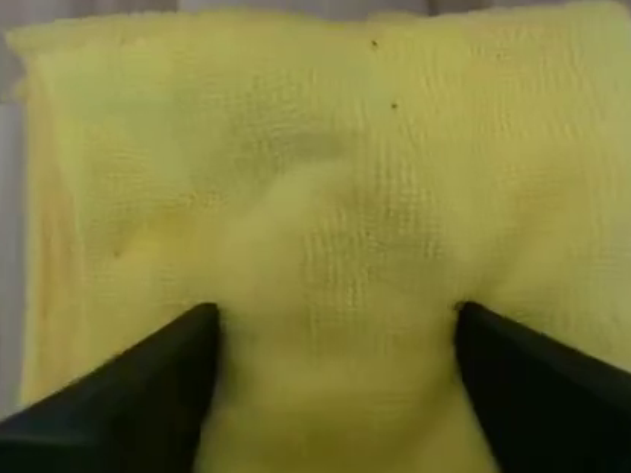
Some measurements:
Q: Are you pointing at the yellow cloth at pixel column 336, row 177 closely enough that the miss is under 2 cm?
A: no
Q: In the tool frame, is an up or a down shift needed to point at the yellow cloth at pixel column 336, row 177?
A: up
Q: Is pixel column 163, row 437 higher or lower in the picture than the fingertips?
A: lower
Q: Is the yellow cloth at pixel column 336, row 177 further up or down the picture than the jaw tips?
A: up
